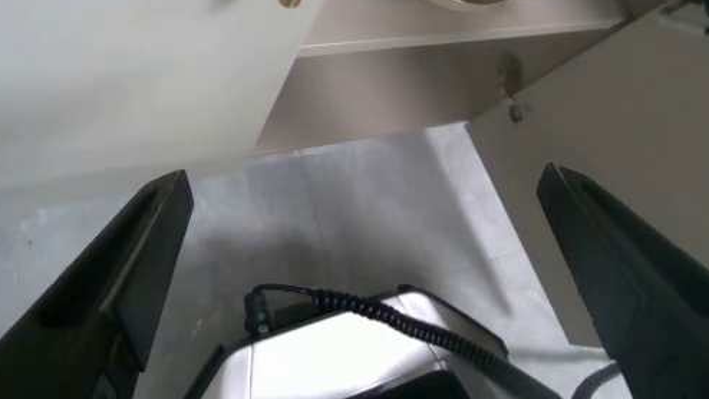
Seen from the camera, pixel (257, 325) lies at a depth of 51.5 centimeters.
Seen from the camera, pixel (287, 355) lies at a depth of 48.9 centimeters.
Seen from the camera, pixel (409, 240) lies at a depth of 86.0 centimeters.
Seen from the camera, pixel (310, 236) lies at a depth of 78.6 centimeters.
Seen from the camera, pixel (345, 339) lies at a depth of 51.6 centimeters.
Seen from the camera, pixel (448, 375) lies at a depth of 56.7 centimeters.
